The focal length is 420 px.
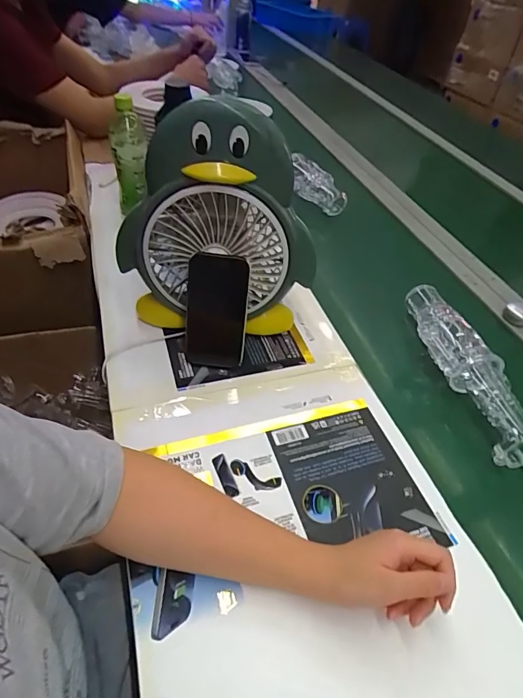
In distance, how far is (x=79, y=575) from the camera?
49.5 cm

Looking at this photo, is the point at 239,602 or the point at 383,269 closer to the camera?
the point at 239,602

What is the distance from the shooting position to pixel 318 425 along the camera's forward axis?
52.6 centimetres

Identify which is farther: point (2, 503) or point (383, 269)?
point (383, 269)

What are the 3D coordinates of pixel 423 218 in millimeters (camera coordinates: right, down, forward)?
(366, -294, 949)

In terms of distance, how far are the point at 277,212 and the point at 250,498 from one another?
329 millimetres

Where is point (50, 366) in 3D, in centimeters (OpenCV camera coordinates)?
(-40.7, 3.4, 81.4)

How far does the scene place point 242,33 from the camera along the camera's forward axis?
204.8cm

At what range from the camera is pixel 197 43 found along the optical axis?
114.2cm

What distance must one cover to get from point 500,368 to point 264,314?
33.1 centimetres

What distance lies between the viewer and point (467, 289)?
2.592 ft

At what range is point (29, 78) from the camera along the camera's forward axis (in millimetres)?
1002

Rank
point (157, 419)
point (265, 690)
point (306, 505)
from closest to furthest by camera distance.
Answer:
point (265, 690), point (306, 505), point (157, 419)

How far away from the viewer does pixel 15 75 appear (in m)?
0.981

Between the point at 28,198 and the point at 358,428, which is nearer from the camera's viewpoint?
the point at 358,428

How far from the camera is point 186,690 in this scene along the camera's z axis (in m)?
0.342

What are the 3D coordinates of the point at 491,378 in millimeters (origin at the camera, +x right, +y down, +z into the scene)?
(315, 40, 579)

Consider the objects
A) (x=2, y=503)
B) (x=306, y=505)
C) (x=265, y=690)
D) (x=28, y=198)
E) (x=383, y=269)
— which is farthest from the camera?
(x=28, y=198)

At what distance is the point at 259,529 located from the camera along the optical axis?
1.252 feet

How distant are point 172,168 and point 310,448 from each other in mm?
362

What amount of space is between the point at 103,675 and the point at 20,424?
286 mm

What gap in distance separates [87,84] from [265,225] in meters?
1.007

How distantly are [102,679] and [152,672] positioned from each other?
116 mm
